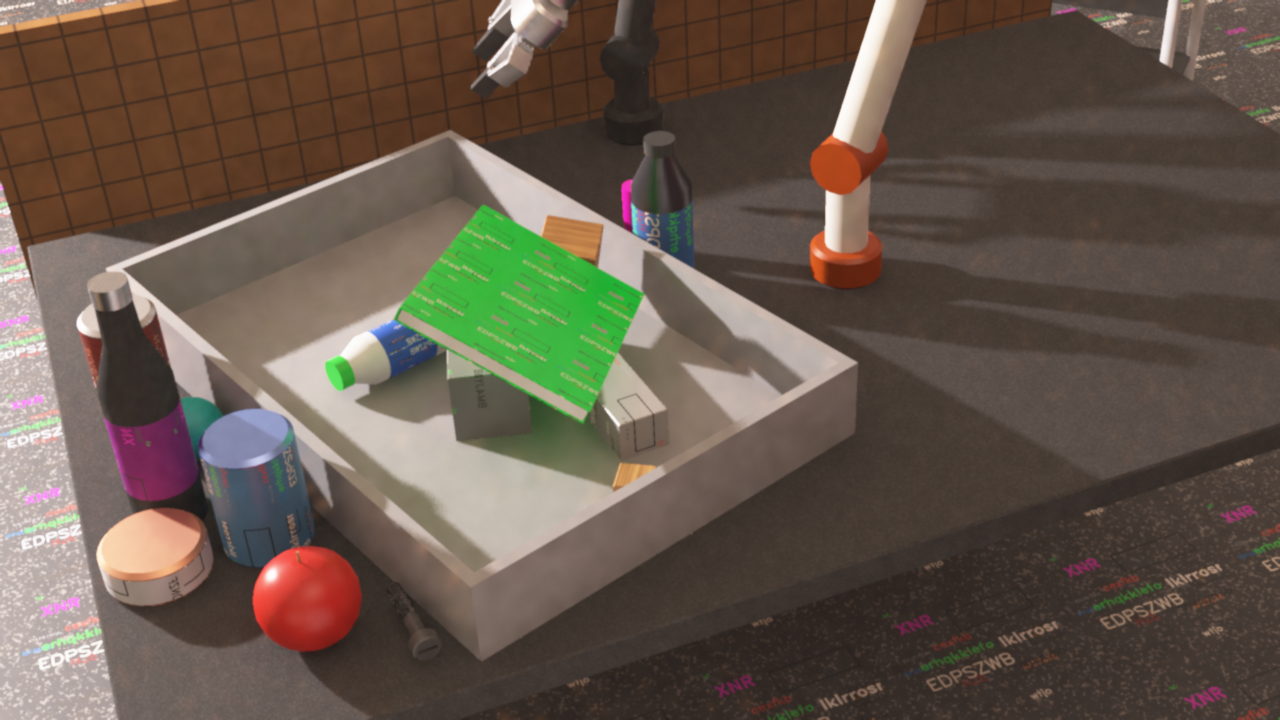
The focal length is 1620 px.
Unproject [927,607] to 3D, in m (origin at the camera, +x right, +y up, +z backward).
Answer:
(0.379, -0.327, -2.142)

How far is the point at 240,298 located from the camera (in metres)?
1.63

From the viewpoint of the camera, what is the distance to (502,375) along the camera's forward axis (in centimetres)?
127.1

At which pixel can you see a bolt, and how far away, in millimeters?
(420,635), 1199 millimeters

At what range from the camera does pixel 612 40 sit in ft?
5.90

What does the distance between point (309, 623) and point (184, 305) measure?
1.761 ft

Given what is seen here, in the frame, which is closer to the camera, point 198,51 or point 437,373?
point 437,373

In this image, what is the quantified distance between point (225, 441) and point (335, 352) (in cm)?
29.3

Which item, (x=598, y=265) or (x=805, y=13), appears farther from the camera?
(x=805, y=13)

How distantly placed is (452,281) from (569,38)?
0.68 metres

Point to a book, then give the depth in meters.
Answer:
(524, 312), 1.350 meters

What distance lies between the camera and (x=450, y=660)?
1.21m

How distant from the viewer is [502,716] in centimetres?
202.0

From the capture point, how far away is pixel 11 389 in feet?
8.68

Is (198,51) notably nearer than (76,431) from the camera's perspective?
No

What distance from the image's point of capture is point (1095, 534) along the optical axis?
2243 mm

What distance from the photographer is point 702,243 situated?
5.507ft

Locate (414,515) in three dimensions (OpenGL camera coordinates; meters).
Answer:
(-0.186, -0.129, -1.341)

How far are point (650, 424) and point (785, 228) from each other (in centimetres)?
39.6
